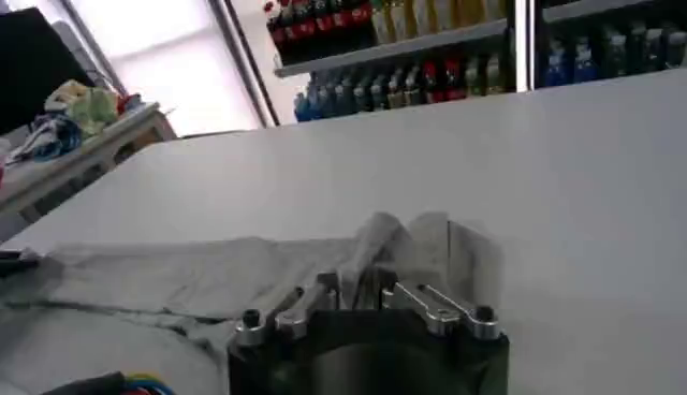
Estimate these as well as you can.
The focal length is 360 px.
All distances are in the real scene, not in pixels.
The distance separating the spot at pixel (192, 181) and the spot at pixel (282, 106) is roughly 187 cm.
The vector from the spot at pixel (613, 114) to the spot at pixel (206, 275) has a length of 50 cm.
From the lens, the spot at pixel (169, 248) is about 44 cm away.
The straight-line distance between the spot at pixel (169, 248) and the spot at pixel (623, 164) is 51 cm.
From the camera's viewpoint, the farther of the spot at pixel (623, 164) and the spot at pixel (613, 114) is the spot at pixel (613, 114).
In this image, the spot at pixel (113, 43) is behind the spot at pixel (192, 181) by roughly 196 cm.
